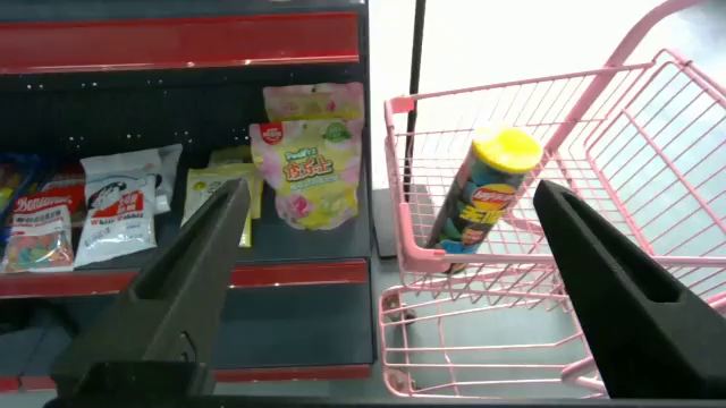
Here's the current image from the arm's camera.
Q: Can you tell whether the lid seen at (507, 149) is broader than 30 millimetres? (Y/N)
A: Y
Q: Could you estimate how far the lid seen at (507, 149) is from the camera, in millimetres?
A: 357 millimetres
